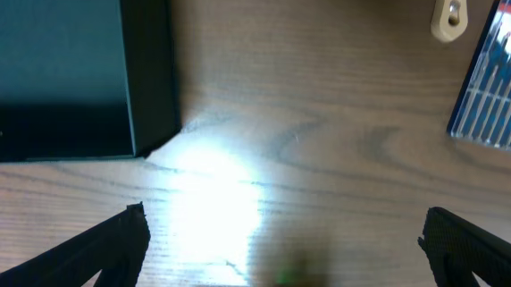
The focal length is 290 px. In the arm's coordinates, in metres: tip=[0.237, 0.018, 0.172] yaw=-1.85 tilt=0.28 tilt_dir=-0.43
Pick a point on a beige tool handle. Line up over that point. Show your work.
Beige tool handle: at (449, 22)
Where the gripper would land: (275, 131)
Error right in the image: about 0.154 m
Error up in the image: about 0.099 m
Image right, in the arm's axes = (cos(yaw), sin(yaw)) = (cos(-1.85), sin(-1.85)) = (-0.276, -0.961)
Image up, in the arm's axes = (-sin(yaw), cos(yaw)) = (0.961, -0.276)
Move = error right * image right + error up * image up = 0.154 * (-0.276, -0.961) + 0.099 * (0.961, -0.276) = (0.053, -0.175) m
Goal = tip + move = (0.237, 0.018) + (0.053, -0.175) = (0.290, -0.157) m
Distance to move = sqrt(0.053^2 + (-0.175)^2) = 0.183 m
Lined up before the move (within 0.02 m)? 0.183 >= 0.02, so no
